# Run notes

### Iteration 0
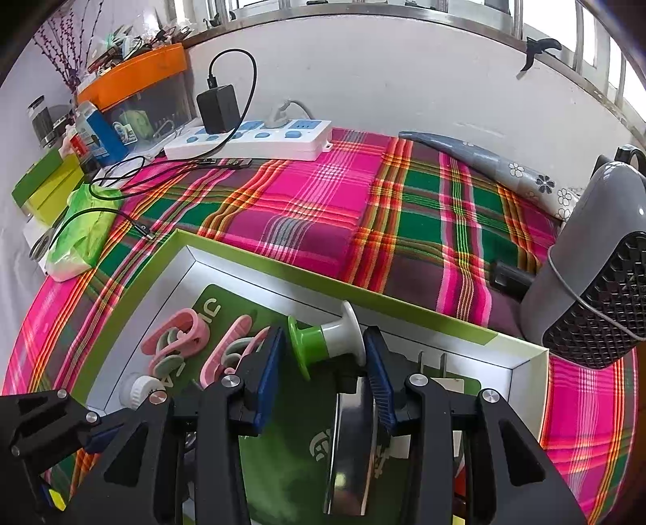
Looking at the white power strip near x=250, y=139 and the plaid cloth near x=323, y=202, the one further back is the white power strip.

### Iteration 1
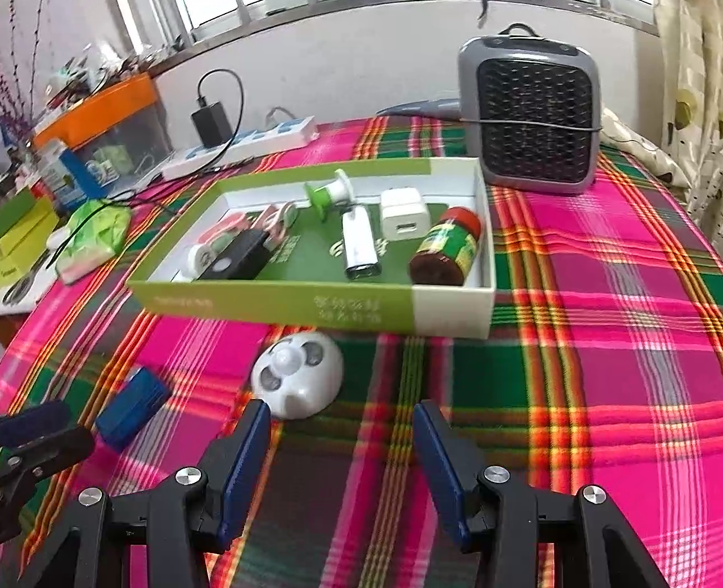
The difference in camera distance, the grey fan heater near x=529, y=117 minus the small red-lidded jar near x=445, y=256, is 4 centimeters.
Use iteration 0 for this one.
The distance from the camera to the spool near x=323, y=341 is 11 centimeters.
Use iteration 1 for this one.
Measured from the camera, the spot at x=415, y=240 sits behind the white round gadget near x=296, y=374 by 8 centimeters.
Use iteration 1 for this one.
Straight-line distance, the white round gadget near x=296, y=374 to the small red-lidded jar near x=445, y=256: 9 centimeters.
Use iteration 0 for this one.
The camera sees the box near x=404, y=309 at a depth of 11 centimeters.
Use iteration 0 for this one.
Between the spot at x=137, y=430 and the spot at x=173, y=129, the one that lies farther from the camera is the spot at x=173, y=129.
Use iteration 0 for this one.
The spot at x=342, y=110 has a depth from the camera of 39 centimeters.
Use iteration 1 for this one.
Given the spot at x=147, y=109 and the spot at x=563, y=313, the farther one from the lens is the spot at x=147, y=109.
